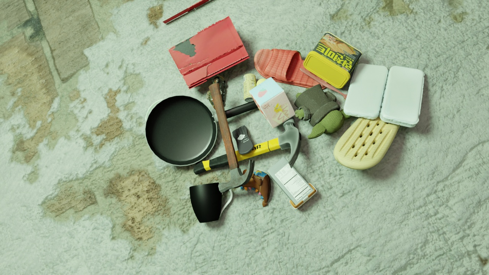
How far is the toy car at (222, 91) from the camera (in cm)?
108.2
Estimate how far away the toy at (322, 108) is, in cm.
96.9
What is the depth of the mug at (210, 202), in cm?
96.3
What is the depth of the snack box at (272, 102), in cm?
98.5
